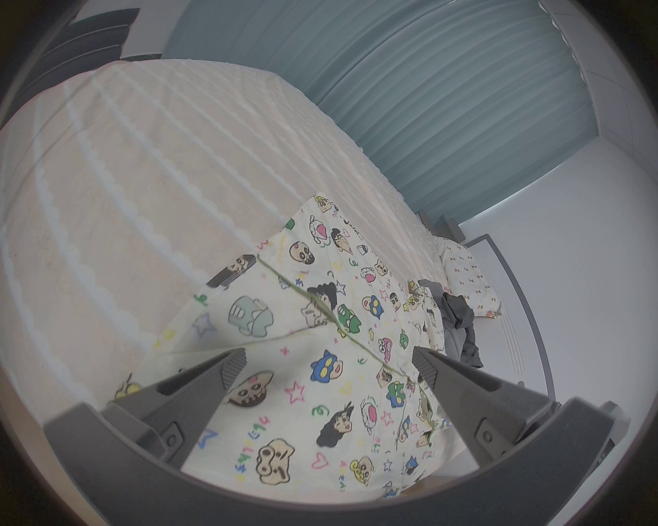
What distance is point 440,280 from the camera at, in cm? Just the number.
86.8

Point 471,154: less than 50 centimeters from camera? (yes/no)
No.

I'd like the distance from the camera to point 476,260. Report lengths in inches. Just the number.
46.7

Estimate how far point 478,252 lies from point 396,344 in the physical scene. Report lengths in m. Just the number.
1.450

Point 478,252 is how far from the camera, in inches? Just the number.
47.5

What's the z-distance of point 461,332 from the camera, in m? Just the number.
0.493

